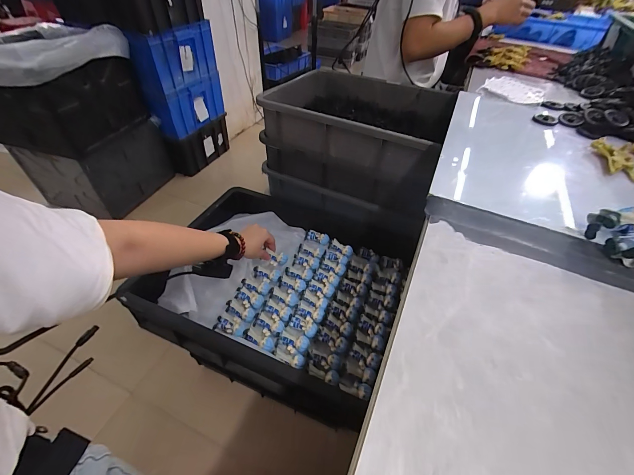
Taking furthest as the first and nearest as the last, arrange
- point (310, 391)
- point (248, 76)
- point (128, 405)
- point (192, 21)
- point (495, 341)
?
point (248, 76), point (192, 21), point (128, 405), point (310, 391), point (495, 341)

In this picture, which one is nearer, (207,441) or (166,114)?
(207,441)

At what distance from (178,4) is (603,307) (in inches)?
59.03

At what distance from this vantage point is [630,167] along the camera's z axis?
15.48 inches

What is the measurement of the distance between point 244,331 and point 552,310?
480mm

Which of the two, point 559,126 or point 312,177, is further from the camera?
point 312,177

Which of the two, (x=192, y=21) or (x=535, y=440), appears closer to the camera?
(x=535, y=440)

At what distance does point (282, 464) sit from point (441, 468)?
30.10 inches

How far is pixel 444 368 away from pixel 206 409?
33.70 inches

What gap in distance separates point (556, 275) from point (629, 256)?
67 mm

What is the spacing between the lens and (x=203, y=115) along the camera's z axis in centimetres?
145.6

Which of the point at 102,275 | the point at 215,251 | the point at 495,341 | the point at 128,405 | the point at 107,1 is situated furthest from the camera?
the point at 107,1

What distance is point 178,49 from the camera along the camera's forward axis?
3.973ft

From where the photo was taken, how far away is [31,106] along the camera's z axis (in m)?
1.003

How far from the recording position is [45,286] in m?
0.219

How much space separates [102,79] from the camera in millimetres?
1036

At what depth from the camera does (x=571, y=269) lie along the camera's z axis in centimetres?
27.7

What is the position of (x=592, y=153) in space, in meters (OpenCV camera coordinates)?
(0.411, -0.126, 0.432)

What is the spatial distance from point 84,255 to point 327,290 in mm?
446

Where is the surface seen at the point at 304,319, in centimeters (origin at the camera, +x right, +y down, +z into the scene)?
(-2.5, 16.3, 57.5)

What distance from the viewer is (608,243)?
0.283 m

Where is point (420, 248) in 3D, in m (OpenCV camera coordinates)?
(0.103, 0.011, 0.288)

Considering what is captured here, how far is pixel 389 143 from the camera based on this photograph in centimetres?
57.5
